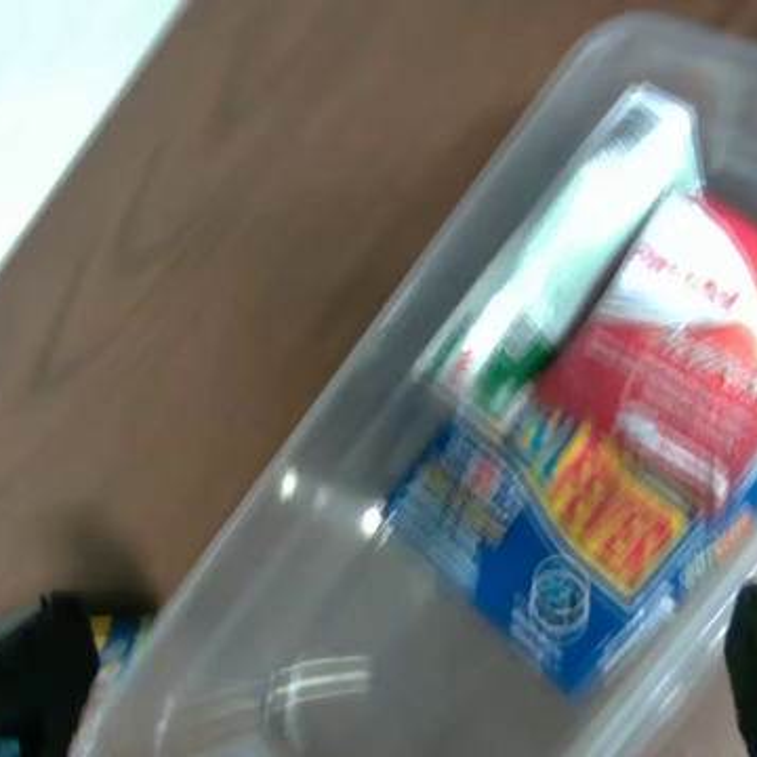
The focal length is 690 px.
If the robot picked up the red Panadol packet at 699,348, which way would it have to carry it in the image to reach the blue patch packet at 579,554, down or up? Down
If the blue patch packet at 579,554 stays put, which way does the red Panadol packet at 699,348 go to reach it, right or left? Left
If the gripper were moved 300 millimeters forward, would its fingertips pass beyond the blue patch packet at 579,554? Yes
